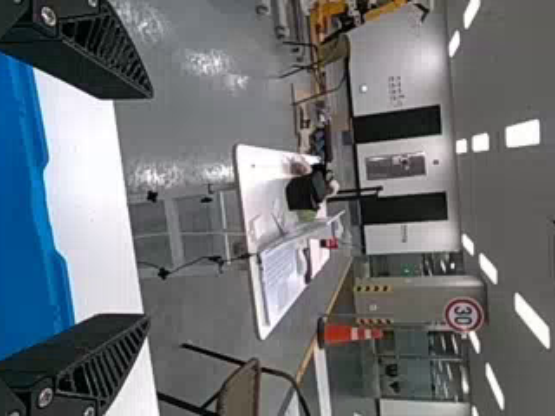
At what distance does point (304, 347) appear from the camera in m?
4.21

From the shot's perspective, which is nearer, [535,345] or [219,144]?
[219,144]

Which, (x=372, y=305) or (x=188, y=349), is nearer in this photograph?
(x=188, y=349)

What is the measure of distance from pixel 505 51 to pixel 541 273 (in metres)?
3.02

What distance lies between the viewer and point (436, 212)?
926.7cm

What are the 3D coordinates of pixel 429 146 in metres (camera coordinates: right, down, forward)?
(3.813, -1.551, 9.283)

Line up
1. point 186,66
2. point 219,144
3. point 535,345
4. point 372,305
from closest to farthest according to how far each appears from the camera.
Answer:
point 186,66, point 219,144, point 535,345, point 372,305

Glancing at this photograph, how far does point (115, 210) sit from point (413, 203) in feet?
31.76

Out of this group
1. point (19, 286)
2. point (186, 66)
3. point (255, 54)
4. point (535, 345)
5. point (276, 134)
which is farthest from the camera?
point (535, 345)

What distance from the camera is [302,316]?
428.2cm

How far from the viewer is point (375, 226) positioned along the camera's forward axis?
9821 mm

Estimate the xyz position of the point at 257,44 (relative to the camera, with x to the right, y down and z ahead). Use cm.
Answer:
(-18.4, -152.8, 348.4)

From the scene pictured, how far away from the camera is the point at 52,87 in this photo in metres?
0.44

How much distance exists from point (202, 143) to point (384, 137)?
8.07 meters

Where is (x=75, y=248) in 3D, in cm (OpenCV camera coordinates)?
(-23.9, 4.8, 45.1)

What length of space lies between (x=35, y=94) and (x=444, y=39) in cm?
1034.8

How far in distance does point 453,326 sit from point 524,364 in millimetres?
1636

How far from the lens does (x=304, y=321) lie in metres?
4.31

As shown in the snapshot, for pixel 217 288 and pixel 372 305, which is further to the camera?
pixel 372 305

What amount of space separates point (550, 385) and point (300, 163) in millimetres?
4648

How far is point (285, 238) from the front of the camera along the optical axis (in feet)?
4.40

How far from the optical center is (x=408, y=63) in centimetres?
920.5

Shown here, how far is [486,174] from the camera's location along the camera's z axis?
6.47 meters
